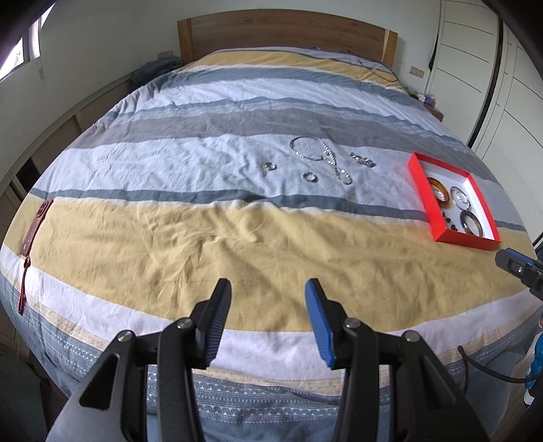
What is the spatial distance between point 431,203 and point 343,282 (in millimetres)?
234

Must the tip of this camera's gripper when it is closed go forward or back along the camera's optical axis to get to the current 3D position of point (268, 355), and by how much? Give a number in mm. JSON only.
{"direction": "forward", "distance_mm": 43}

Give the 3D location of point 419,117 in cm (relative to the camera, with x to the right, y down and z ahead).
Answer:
(66.6, -49.0, 64.0)

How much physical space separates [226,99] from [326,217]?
0.55 m

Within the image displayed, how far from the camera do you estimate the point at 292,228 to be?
26.5 centimetres

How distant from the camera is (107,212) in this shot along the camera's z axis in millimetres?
275

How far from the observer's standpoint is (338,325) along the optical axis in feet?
0.25

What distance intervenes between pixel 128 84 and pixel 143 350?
2.06 m

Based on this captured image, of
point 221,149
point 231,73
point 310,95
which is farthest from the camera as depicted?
point 231,73

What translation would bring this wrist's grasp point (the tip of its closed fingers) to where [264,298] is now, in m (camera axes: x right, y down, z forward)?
(-0.004, 0.038, 0.080)

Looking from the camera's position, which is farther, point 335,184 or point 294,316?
point 335,184

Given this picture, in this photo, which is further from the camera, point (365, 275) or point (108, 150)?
point (108, 150)

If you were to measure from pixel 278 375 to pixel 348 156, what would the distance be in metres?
0.38

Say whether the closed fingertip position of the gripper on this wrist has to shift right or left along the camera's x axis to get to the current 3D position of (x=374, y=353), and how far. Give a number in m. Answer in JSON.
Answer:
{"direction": "right", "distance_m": 0.037}

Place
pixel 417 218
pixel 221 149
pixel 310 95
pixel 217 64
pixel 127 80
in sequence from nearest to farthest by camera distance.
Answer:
pixel 417 218
pixel 221 149
pixel 310 95
pixel 217 64
pixel 127 80

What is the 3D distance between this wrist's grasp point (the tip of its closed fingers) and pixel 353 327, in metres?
0.07

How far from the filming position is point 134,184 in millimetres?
318

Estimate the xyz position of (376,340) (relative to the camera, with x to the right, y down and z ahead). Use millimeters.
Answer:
(41, 42, 63)

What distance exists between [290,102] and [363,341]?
63.2cm

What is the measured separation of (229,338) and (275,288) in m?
0.07

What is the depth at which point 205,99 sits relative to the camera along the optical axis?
1.933 feet

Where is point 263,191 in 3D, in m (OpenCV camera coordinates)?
(-0.007, -0.055, 0.306)

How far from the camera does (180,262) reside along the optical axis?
0.23 meters

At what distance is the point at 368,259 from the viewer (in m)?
0.24

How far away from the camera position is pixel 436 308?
0.20m

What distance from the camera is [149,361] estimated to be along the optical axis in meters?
0.06

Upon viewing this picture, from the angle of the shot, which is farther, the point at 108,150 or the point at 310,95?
the point at 310,95
